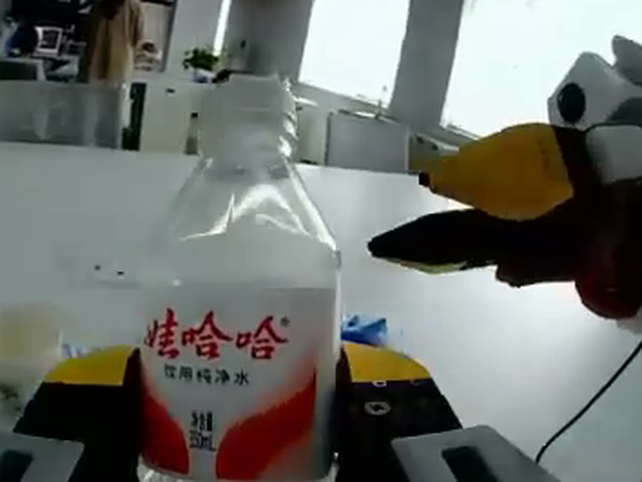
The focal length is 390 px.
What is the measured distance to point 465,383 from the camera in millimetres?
431

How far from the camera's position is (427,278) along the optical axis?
67.3 cm

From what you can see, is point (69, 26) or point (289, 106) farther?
point (69, 26)

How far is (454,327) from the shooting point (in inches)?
21.42

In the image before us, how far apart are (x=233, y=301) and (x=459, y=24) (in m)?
3.091

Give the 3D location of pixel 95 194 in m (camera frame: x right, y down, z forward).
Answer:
(-0.412, -0.076, 0.614)

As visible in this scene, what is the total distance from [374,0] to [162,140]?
2443mm

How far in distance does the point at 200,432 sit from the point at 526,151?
0.113m

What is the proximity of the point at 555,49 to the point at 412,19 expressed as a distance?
1.363 metres

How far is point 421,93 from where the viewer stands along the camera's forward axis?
2.847 m

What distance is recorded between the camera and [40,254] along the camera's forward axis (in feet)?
1.338

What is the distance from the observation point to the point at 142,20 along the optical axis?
2.124m

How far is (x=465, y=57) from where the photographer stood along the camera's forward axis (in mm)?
2513

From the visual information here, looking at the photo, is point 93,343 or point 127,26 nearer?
point 93,343

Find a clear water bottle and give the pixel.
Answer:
(238, 348)

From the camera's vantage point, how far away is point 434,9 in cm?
263.6

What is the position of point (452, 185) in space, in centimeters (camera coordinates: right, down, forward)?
(3.9, -1.5, 10.8)

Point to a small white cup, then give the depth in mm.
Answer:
(15, 343), 226 mm

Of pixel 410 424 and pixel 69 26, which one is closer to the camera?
pixel 410 424
